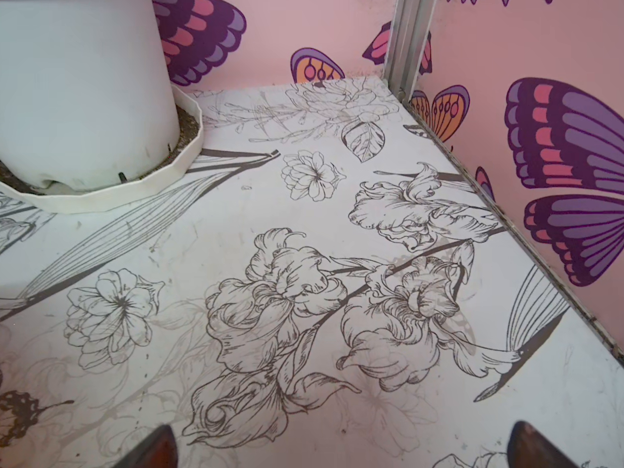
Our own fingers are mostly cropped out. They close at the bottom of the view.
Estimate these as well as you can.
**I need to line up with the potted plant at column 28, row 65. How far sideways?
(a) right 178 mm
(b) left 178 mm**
b

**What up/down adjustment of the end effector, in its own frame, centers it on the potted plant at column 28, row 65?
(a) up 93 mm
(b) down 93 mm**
a

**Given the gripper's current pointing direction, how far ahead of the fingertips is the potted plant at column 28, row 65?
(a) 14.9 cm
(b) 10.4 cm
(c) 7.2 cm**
a

